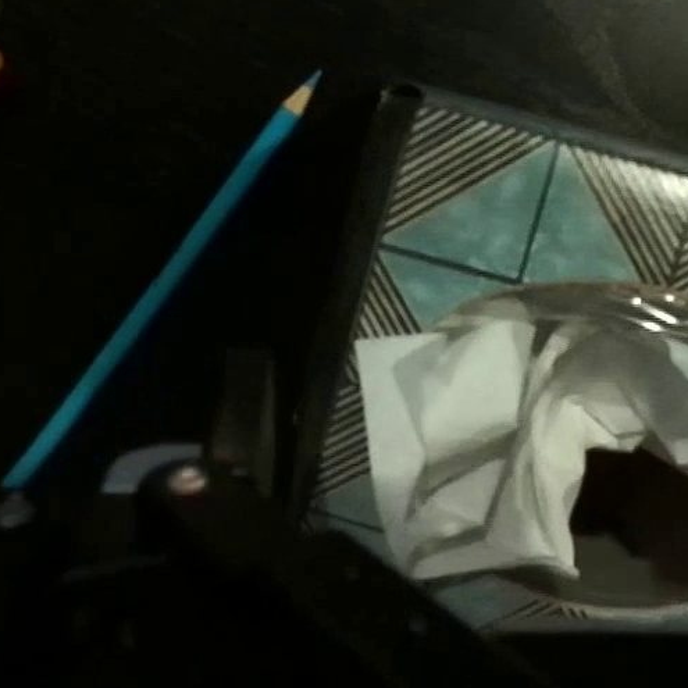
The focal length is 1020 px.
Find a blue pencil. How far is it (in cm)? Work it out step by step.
Location: (268, 142)
Edge pixels: (12, 489), (319, 75)
Size in the image = sqrt((319 - 12)^2 + (489 - 75)^2) = 515 px
Real size ≈ 16.8 cm
Depth = focal length * real size / size in the image = 1020 * 16.8 / 515 = 33.3 cm
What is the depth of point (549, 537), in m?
0.207
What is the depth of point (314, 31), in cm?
30.9
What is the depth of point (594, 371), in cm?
20.6
